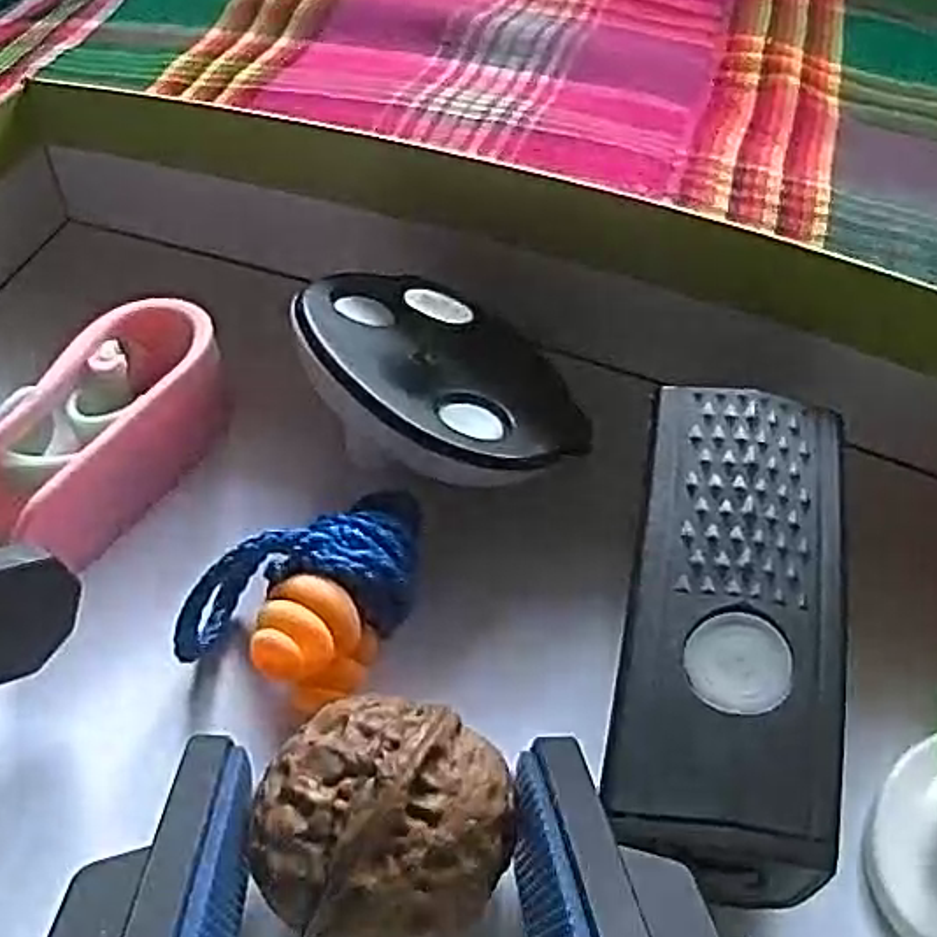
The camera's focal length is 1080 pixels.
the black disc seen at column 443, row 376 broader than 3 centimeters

yes

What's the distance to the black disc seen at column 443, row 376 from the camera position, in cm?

14.9 centimeters, roughly.

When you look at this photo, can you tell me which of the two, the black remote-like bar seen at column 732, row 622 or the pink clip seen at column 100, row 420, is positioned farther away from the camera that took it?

It's the pink clip.

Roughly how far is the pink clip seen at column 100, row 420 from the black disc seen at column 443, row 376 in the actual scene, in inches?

My estimate is 2.0 inches.

